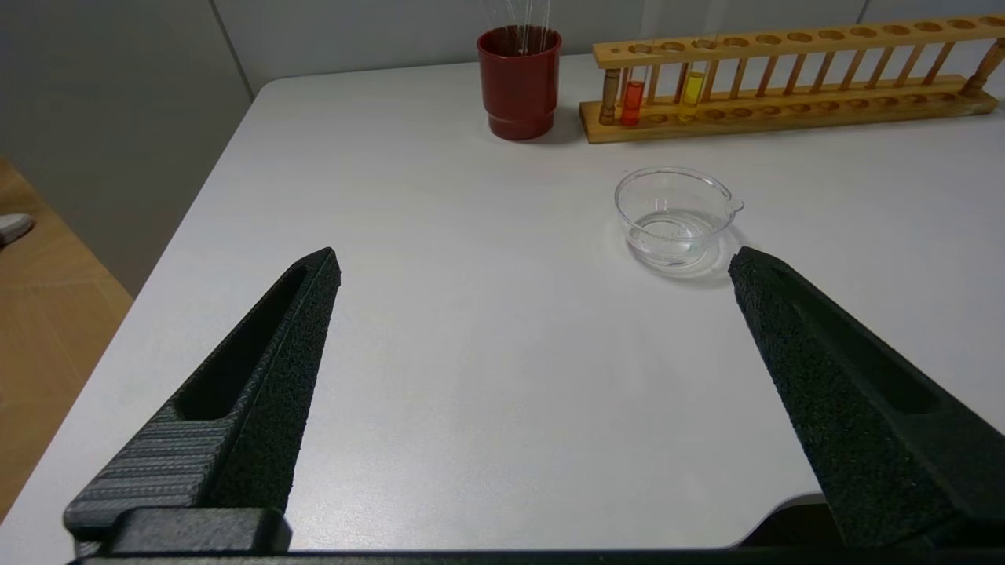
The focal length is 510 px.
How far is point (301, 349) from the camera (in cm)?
9.8
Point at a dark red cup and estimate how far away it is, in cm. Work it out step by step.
Pixel: (528, 107)
Opposite edges: (481, 83), (557, 83)
Apparent size = 557 - 481 = 76 px
Real size ≈ 7.4 cm
Depth = focal length × real size / apparent size = 510 × 7.4 / 76 = 49.7 cm
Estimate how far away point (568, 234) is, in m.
0.413
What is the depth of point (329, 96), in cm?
60.4
